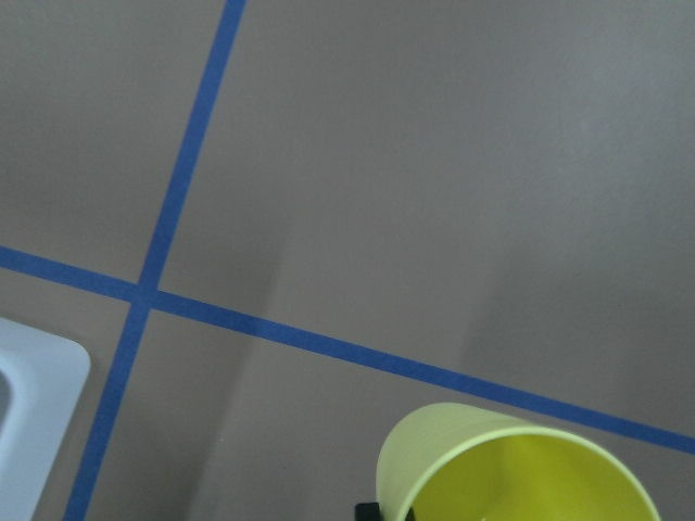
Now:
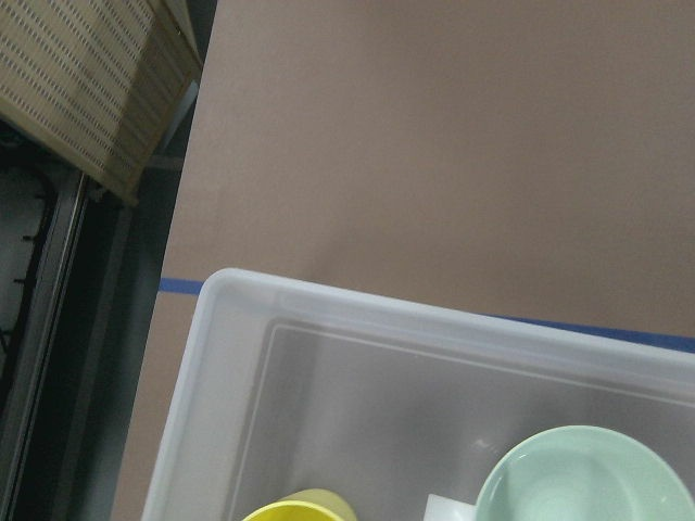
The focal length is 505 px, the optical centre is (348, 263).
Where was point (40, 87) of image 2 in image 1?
out of view
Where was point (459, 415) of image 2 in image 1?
out of view
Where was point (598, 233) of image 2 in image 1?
[16, 99]
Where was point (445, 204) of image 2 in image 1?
out of view
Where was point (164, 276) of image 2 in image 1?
out of view
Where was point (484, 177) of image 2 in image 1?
out of view
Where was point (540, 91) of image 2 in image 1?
out of view
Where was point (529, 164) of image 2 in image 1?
out of view
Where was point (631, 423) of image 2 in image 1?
out of view
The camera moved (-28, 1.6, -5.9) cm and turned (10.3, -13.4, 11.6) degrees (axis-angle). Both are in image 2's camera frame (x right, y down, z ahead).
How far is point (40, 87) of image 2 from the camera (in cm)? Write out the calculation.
In image 1: out of view, so can't triangulate
Depth by eye ≈ 81.4 cm
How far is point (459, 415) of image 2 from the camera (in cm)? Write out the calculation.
In image 1: out of view, so can't triangulate
Depth by eye ≈ 32.5 cm
